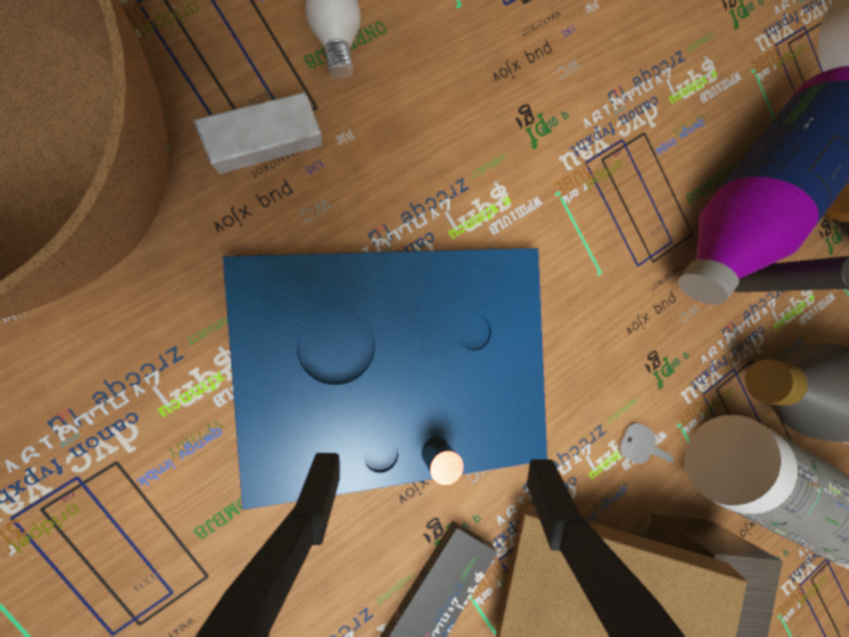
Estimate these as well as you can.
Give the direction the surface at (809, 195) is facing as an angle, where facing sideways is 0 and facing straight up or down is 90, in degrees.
84°

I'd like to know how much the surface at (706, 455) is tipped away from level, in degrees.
90°

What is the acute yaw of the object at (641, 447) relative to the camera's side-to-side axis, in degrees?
26°

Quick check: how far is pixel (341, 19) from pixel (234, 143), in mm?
87 mm

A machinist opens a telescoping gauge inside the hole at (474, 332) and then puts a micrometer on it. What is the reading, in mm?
23 mm

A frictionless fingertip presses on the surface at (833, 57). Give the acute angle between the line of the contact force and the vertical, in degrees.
90°

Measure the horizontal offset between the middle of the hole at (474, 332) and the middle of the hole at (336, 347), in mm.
84 mm

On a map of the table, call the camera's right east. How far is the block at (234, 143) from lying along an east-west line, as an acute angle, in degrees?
21°

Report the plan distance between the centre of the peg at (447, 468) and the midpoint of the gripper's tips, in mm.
40 mm

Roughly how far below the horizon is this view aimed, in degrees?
77°

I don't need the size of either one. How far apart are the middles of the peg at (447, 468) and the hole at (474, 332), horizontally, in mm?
78 mm

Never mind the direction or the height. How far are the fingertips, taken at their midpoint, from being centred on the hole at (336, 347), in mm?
49 mm

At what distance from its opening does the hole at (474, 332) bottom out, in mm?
3 mm

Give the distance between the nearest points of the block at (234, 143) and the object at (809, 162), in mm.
243 mm

